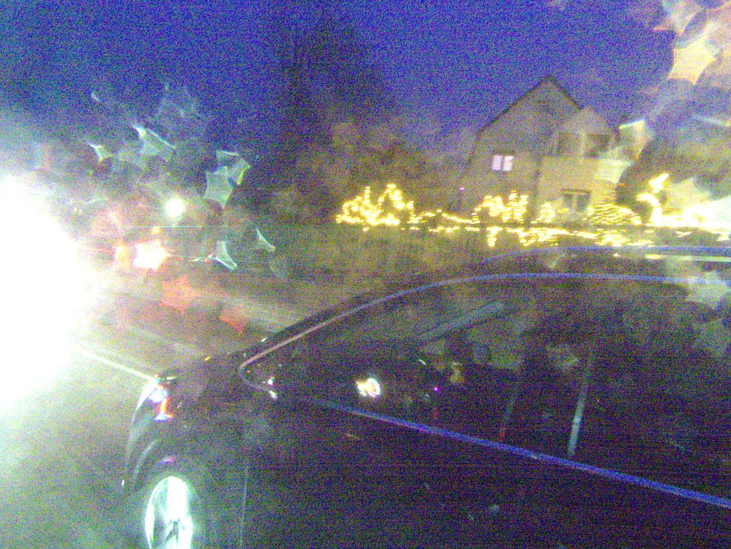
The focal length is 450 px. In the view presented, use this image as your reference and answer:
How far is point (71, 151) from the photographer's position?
7.33 m

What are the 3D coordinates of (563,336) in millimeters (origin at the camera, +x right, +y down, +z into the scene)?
(690, 205, 1530)

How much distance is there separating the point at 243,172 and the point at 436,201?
24137 mm

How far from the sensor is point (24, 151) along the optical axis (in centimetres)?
2783

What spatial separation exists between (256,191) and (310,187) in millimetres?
3909

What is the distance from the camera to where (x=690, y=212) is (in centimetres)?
1680

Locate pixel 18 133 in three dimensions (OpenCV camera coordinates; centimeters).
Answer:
(-502, -197, 693)

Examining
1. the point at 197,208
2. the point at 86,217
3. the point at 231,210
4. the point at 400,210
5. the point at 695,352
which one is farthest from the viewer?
the point at 86,217

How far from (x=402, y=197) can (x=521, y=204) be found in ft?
15.2

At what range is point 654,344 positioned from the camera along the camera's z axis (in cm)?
119

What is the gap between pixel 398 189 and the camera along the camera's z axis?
17.9 m

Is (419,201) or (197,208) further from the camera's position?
(197,208)

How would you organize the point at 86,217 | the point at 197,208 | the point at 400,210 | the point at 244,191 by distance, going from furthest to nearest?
1. the point at 86,217
2. the point at 197,208
3. the point at 244,191
4. the point at 400,210

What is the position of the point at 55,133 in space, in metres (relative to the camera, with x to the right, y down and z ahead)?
(-4.67, -2.05, 7.19)

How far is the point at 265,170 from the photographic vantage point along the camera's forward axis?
115ft

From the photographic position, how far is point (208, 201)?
52.2 metres

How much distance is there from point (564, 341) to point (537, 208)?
21.6 m

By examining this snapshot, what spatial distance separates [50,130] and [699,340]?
334 inches

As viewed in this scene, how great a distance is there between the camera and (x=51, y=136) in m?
7.31

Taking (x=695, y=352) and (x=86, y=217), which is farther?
(x=86, y=217)

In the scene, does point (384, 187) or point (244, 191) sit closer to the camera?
point (384, 187)

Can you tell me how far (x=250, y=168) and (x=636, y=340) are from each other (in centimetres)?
3909

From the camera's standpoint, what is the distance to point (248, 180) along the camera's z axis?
1546 inches
